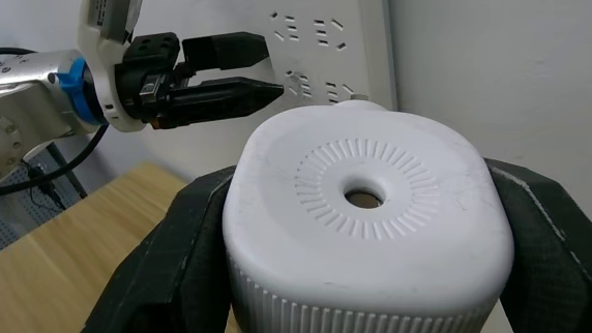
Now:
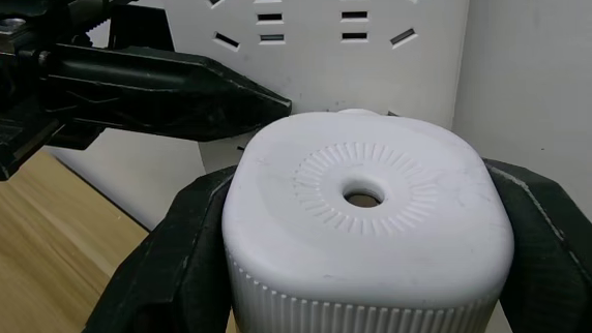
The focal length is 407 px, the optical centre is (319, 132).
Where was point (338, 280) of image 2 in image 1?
moved
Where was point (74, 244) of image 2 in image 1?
hidden
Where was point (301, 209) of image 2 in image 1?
moved
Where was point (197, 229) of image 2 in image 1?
on the gripper
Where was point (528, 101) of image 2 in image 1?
[473, 52]
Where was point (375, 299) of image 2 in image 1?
moved
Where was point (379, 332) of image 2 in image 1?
on the gripper
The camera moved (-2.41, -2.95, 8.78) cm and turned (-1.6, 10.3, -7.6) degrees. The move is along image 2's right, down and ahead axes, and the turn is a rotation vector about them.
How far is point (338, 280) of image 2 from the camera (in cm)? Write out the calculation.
Same point in image 1: it moved, so can't triangulate
Depth ≈ 6.3 cm
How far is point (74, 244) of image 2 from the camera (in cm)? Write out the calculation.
Same point in image 1: hidden, so can't triangulate
Depth ≈ 38.9 cm
